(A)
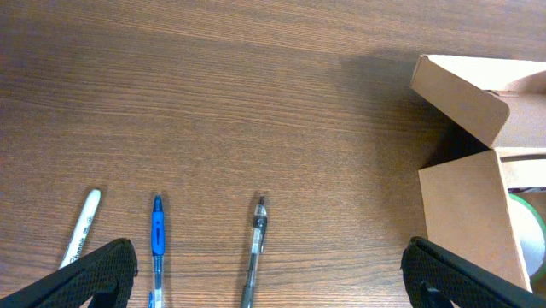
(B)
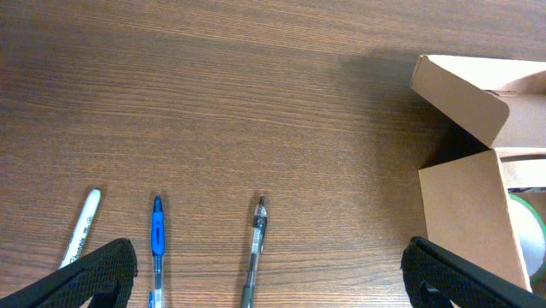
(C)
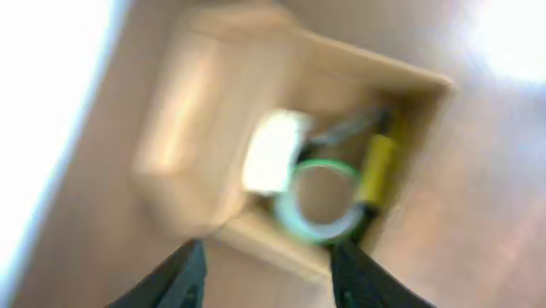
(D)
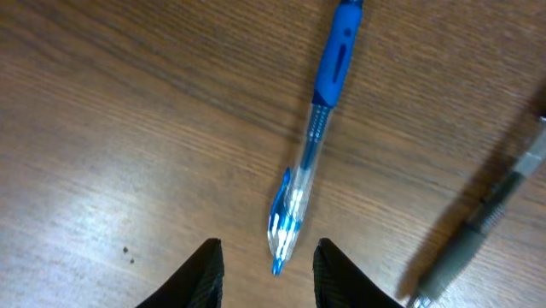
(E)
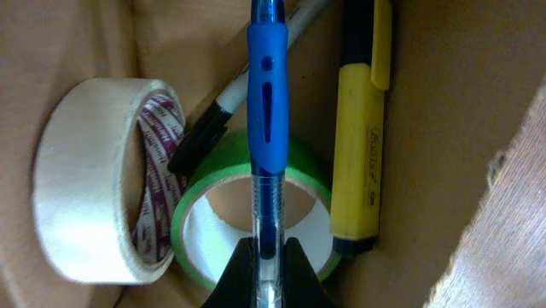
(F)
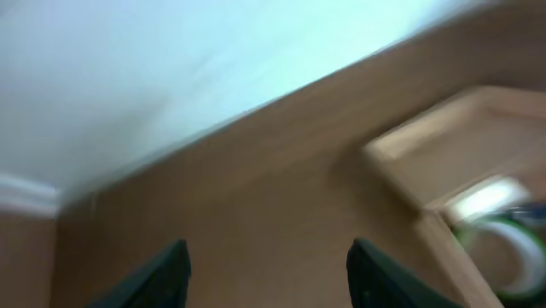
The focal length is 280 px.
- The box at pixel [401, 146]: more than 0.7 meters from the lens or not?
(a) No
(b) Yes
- a
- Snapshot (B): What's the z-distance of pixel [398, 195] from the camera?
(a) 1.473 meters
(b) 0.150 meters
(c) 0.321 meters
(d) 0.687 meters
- c
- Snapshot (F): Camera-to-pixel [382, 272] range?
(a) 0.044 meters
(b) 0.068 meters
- b
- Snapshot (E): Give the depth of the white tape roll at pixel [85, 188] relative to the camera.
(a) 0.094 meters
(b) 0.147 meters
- a
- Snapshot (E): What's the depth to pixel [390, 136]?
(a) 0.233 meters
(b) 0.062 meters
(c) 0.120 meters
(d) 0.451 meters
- c
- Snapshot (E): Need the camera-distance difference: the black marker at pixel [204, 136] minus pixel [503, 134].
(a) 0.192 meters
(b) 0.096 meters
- b
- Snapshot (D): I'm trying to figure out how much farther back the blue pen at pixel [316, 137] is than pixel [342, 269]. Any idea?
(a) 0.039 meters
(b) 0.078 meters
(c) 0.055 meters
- c
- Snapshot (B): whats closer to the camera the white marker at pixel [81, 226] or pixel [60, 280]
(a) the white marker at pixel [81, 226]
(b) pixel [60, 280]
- b
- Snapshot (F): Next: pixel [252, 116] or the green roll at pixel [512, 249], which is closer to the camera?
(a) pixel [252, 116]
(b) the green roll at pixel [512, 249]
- b
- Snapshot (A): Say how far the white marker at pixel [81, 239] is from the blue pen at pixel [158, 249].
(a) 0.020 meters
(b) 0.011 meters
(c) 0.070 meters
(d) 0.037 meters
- c
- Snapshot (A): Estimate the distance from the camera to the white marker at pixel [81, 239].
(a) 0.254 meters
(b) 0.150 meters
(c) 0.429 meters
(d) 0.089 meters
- a
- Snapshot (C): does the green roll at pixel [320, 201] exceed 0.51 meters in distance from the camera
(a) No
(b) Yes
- a
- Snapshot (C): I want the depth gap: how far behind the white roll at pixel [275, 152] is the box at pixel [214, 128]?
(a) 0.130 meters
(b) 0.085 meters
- b
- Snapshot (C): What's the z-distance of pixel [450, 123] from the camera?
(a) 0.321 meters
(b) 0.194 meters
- a
